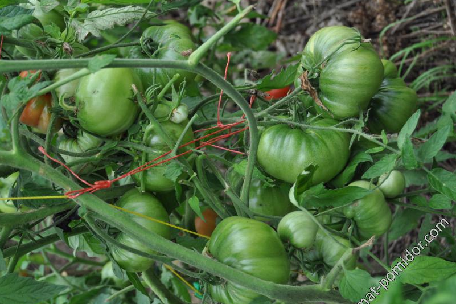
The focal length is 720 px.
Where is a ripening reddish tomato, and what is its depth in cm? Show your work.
Position in the image: (38, 113)
Edges: (36, 129), (41, 95)
Span in the image = √((41 - 36)² + (129 - 95)²) = 34 px
Physical span ≈ 3.8 cm
Depth = focal length × physical span / span in the image = 720 × 3.8 / 34 = 80.5 cm
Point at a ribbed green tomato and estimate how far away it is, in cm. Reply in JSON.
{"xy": [247, 257], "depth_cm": 69.8}
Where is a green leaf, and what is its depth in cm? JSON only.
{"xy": [6, 292], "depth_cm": 69.4}
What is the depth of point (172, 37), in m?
0.846
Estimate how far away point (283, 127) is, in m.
0.780
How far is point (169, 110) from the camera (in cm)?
76.5
